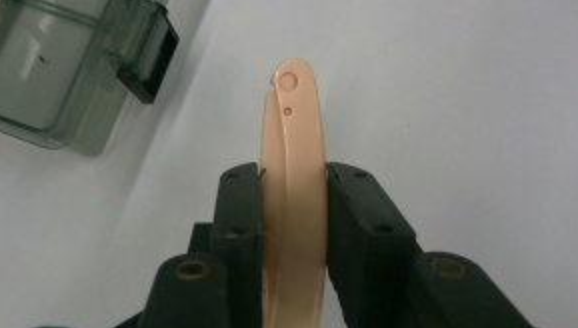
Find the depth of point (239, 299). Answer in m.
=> 0.071 m
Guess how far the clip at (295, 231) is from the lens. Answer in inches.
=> 3.5 in
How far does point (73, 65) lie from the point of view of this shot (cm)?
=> 15.5 cm
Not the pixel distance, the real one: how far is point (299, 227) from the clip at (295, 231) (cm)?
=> 0.1 cm
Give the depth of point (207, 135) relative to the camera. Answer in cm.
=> 15.7 cm
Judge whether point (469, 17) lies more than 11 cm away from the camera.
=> Yes
